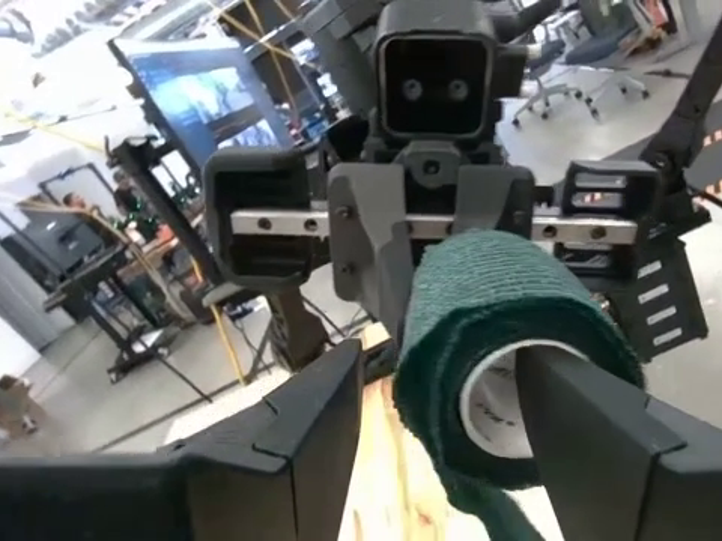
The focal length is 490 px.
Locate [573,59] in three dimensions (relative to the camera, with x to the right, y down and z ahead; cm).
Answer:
(176.7, -175.6, 390.4)

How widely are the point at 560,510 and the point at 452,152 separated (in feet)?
0.473

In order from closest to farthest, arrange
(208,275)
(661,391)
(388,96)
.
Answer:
1. (388,96)
2. (208,275)
3. (661,391)

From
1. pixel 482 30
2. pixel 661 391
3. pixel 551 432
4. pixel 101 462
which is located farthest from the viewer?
pixel 661 391

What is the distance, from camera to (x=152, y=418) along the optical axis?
10.540 feet

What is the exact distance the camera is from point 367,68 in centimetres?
25.1

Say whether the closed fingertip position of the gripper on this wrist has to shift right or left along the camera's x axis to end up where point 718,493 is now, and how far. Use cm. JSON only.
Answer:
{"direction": "right", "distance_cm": 1.8}

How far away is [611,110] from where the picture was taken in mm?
3528

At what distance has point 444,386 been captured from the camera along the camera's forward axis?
10.0cm

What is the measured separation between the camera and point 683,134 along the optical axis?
579 mm

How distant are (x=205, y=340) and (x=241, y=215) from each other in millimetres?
3879

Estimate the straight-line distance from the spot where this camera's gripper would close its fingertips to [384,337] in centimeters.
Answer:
76.2

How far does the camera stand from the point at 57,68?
4195 millimetres

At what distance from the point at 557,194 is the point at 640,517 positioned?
17.5 cm

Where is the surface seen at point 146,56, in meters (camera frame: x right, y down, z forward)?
(-0.429, -0.432, 1.017)

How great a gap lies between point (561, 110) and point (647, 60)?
0.750 metres

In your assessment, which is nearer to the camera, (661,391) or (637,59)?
(661,391)

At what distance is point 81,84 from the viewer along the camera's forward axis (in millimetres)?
4250

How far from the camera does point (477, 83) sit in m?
0.198

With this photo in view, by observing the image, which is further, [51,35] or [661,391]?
[51,35]

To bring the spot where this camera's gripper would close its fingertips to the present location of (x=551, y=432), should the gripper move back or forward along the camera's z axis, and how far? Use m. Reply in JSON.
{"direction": "back", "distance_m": 0.021}

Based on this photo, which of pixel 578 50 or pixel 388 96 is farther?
pixel 578 50

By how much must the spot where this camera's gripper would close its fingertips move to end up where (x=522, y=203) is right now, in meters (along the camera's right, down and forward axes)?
(0.043, -0.046, 0.075)

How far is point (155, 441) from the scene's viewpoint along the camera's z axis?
2.926m

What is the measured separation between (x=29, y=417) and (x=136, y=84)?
4.098 meters

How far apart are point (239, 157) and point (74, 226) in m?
4.103

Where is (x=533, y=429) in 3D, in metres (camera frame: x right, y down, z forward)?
(0.035, 0.032, 0.096)
